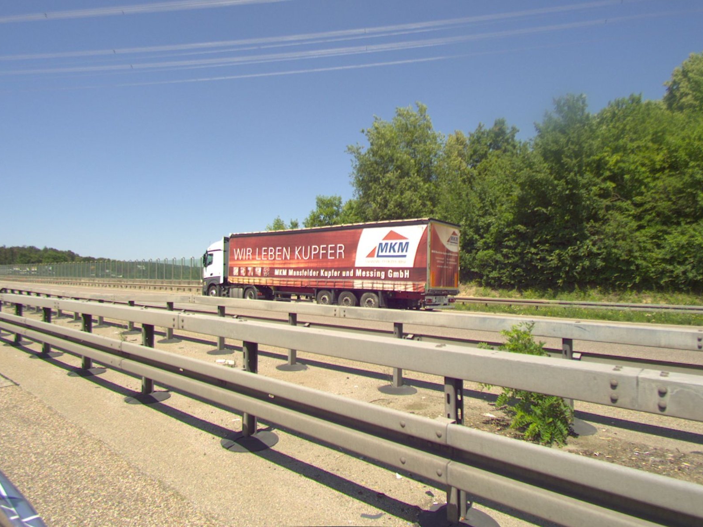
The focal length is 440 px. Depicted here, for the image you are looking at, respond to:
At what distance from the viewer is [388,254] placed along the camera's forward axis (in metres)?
18.3

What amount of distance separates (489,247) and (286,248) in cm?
1036

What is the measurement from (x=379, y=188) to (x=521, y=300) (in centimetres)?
1266

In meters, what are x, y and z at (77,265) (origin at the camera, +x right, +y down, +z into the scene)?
(-44.28, 0.25, 69.87)

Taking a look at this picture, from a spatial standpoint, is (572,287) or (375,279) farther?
(572,287)

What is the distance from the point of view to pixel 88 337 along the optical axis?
1001 cm

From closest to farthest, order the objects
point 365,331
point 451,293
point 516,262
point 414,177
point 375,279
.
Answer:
point 365,331, point 451,293, point 375,279, point 516,262, point 414,177

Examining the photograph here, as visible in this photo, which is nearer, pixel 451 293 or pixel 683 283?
pixel 451 293

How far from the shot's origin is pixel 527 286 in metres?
26.9

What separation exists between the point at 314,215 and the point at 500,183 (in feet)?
50.1

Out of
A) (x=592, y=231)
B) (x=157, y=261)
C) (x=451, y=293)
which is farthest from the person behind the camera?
(x=157, y=261)

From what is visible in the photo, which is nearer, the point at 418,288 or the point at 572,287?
the point at 418,288

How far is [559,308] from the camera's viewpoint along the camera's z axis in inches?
940

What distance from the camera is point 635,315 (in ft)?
64.3

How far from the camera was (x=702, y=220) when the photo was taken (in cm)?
2292

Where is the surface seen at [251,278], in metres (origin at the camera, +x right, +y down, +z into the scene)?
(-5.56, 0.82, 24.24)

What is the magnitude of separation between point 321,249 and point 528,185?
43.5 feet

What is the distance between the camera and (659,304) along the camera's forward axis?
1914cm

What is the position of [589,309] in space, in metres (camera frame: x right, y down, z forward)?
(11.96, 2.25, 22.27)

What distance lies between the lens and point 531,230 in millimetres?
25713

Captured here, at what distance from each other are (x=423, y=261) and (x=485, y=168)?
22.3m

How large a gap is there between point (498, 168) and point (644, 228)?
10.1m

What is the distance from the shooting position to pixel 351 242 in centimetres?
1973
